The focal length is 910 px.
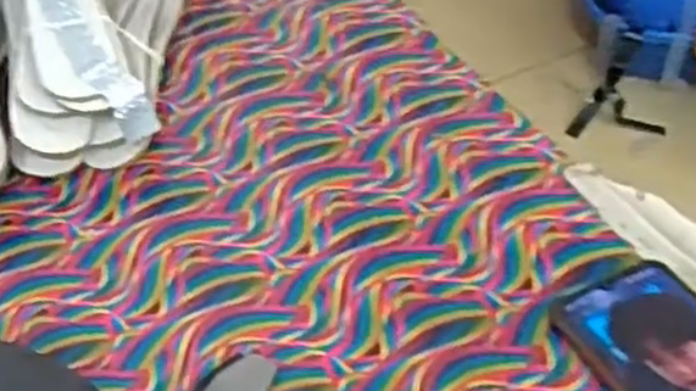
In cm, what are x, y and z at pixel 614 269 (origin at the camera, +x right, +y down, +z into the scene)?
(14.7, 4.2, 54.8)

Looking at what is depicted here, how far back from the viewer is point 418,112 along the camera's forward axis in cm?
65.5

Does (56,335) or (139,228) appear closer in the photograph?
(56,335)

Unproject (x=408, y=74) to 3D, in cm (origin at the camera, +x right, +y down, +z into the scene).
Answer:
(4.2, -8.9, 68.7)

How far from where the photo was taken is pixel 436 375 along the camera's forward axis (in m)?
0.503

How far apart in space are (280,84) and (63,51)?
164mm

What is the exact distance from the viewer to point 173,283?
0.537 meters

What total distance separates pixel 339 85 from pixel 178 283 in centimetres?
21.2

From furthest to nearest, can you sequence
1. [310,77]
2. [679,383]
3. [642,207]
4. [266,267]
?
[310,77]
[642,207]
[266,267]
[679,383]

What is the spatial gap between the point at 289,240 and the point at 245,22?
0.771ft

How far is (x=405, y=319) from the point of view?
0.526 meters

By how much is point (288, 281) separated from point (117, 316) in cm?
10.4

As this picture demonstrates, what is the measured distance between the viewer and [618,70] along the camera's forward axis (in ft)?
5.524

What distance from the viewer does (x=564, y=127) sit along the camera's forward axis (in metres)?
1.627

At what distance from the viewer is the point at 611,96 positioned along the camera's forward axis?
1694 mm

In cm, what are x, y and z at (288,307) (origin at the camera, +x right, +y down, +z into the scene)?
(-3.6, 6.5, 53.0)

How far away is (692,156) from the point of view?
163.9 centimetres

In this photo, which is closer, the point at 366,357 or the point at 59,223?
the point at 366,357

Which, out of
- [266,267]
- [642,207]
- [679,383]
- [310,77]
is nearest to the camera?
[679,383]

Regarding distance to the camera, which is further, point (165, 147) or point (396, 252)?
point (165, 147)

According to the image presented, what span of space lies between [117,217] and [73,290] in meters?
0.064

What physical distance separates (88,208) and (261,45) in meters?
0.207

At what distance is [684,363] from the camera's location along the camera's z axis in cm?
50.2
